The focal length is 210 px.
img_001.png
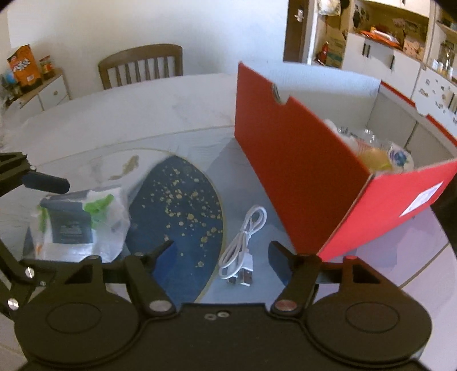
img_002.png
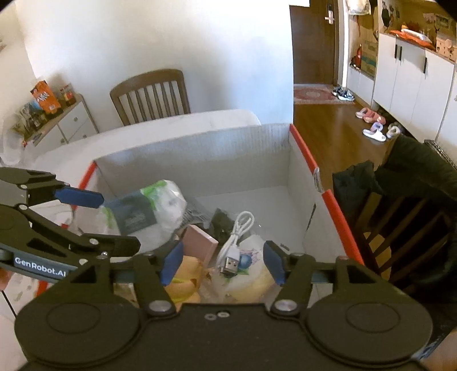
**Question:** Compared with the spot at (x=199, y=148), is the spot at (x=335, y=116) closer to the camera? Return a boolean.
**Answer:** False

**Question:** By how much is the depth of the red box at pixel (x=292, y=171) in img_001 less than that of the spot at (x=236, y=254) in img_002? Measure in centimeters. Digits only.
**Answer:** 4.2

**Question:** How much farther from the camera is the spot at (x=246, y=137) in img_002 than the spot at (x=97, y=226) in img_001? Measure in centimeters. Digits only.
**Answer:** 11.1

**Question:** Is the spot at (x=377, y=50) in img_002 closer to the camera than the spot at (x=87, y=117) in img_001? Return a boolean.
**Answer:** False

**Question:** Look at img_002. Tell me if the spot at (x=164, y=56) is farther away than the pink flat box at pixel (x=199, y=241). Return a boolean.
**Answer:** True

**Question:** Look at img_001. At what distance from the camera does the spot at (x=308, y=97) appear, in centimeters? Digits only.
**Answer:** 27.0

